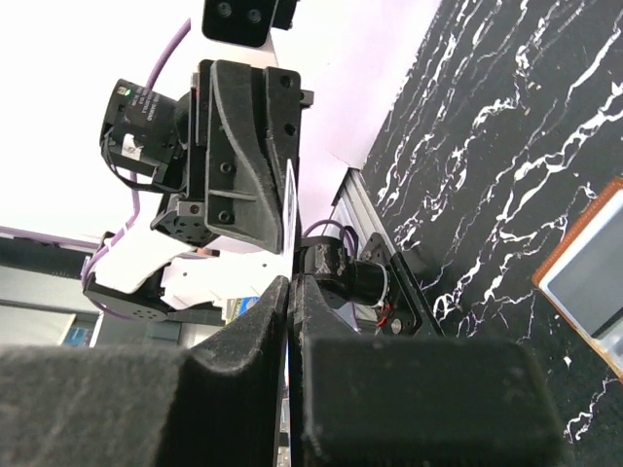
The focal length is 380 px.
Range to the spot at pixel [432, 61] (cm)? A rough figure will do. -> Approx. 58 cm
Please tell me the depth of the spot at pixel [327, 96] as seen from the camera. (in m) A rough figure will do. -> Approx. 0.68 m
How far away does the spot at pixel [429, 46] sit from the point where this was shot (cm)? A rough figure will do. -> Approx. 60 cm
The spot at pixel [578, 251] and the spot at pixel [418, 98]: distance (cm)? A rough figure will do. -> Approx. 38 cm
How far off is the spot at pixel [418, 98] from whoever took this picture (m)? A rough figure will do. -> Approx. 0.60 m
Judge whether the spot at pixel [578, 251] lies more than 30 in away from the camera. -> No
